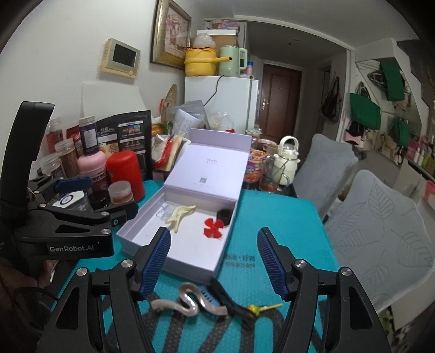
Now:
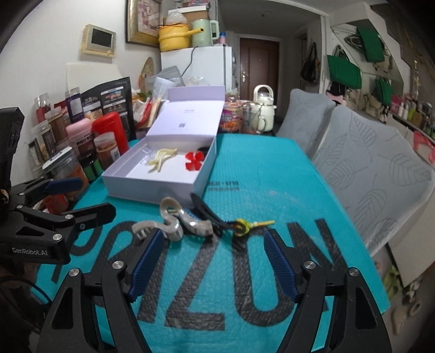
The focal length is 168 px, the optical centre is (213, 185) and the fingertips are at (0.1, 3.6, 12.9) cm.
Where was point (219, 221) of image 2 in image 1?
[234, 305]
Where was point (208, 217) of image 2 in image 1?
[224, 300]
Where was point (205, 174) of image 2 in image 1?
[224, 247]
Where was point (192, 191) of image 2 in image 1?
[211, 275]
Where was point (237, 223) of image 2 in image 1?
[249, 310]
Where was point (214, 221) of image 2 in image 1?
[229, 305]
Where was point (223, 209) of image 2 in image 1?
[238, 289]
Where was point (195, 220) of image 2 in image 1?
[212, 306]
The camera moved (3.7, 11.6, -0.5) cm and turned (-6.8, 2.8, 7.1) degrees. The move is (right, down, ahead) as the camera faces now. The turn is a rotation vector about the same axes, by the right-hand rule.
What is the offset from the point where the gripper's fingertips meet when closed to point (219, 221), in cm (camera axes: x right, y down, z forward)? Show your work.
In image 1: (234, 305)
Lens distortion: too large to triangulate
Depth by eye ≈ 26.3 cm
Right of the camera = (x - centre x) × depth / focal length = (219 - 213) × 26.3 / 168 = 0.9 cm
Down from the camera = (y - centre y) × depth / focal length = (221 - 185) × 26.3 / 168 = 5.6 cm
From the fingertips = (right, down, depth) - fingertips = (0.9, 5.6, 26.3) - (0.1, 3.6, 12.9) = (0.8, 2.0, 13.4) cm
Between the fingers? no
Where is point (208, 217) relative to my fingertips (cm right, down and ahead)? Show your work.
In image 1: (224, 300)
Lens distortion: too large to triangulate
Depth by eye ≈ 26.8 cm
Right of the camera = (x - centre x) × depth / focal length = (208 - 213) × 26.8 / 168 = -0.8 cm
Down from the camera = (y - centre y) × depth / focal length = (217 - 185) × 26.8 / 168 = 5.1 cm
From the fingertips = (right, down, depth) - fingertips = (-0.8, 5.1, 26.8) - (0.1, 3.6, 12.9) = (-0.9, 1.5, 13.9) cm
Between the fingers? no
